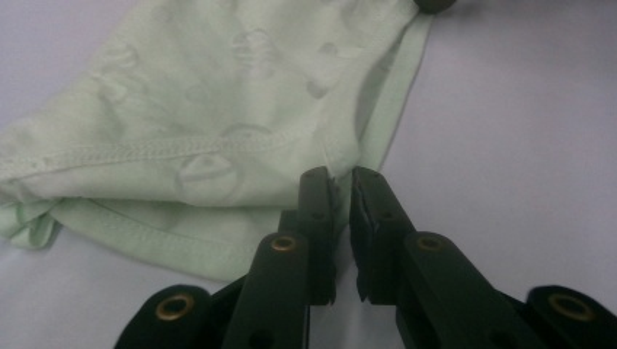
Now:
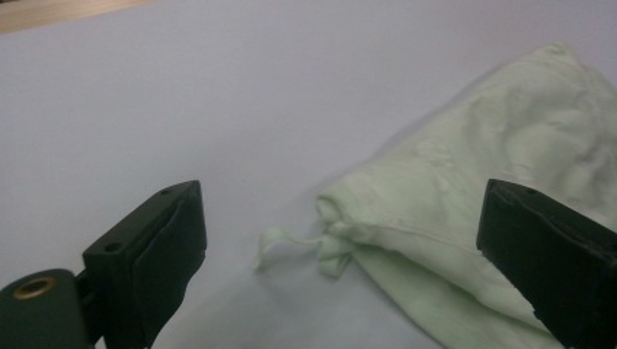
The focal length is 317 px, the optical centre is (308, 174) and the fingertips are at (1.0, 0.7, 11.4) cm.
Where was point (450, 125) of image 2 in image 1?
[138, 14]
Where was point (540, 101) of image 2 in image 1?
out of view
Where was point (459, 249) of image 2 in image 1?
[142, 161]
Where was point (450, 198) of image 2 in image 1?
[126, 106]
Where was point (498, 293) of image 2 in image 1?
[207, 187]
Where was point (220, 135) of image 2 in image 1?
out of view
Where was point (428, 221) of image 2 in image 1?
[89, 146]
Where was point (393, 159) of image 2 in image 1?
[70, 84]
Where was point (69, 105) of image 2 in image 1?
out of view
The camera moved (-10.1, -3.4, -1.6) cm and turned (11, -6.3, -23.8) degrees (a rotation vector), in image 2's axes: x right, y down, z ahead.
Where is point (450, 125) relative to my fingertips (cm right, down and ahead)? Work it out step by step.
Match in image 1: (138, 14)
Lens distortion: small
With the camera's turn undone = (138, 14) rotated by (-11, 6.3, 23.8) degrees = (248, 47)
Shift in x = 248 − 450 = -202 px
Pixels from centre = 248 − 308 = -60 px
Depth = (focal length × move right − pixels from centre × move ahead) / shift = (317 × (-10.1) − (-60) × (-1.6)) / (-202) = (-3201.7 − 96) / (-202) = -3297.7 / (-202) = 16.3 cm
Right of the camera = (x − centre x) × depth / focal length = (450 − 308) × 16.3 / 317 = 7.3 cm
Down from the camera = (y − centre y) × depth / focal length = (125 − 174) × 16.3 / 317 = -2.5 cm
From the fingertips = (right, down, depth) − fingertips = (7.3, -2.5, 16.3) − (1.0, 0.7, 11.4) = (6.3, -3.2, 4.9) cm
Between the fingers? no
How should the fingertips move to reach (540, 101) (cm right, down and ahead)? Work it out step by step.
Match in image 1: out of view, so can't triangulate
Depth ≈ 19.1 cm
Right of the camera ≈ 14.1 cm
Down from the camera ≈ -4.5 cm
From the fingertips = (right, down, depth) − fingertips = (14.1, -4.5, 19.1) − (1.0, 0.7, 11.4) = (13.1, -5.2, 7.7) cm
Between the fingers? no
